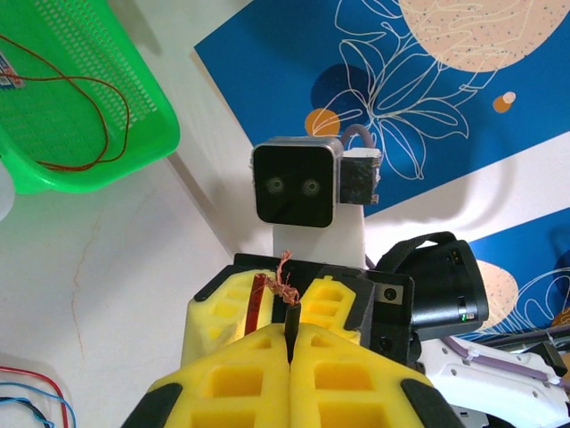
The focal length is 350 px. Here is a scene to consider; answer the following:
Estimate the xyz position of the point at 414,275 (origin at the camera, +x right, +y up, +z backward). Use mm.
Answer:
(85, -41, -231)

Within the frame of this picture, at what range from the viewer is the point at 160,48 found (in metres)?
0.621

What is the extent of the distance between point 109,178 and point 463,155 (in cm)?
53.2

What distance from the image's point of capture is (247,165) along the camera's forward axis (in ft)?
2.218

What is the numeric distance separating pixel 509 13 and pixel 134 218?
2.006ft

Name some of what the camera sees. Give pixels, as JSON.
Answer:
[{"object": "black cable", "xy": [292, 316]}]

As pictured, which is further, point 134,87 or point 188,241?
point 188,241

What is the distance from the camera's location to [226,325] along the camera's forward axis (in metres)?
0.121

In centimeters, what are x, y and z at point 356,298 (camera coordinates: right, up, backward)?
(2.8, -3.3, -13.7)

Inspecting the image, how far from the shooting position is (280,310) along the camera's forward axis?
16.3 centimetres

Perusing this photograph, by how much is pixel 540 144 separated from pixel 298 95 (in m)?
0.394

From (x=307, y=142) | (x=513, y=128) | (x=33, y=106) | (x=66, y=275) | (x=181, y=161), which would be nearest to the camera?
(x=307, y=142)

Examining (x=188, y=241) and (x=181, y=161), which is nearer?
(x=188, y=241)

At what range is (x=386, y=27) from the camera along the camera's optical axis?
53.0cm

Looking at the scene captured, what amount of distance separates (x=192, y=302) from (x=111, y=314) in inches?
13.71

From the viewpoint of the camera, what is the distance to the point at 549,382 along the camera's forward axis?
1.105 ft

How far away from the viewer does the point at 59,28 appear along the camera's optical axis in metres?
0.495

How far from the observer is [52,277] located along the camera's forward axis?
0.380m
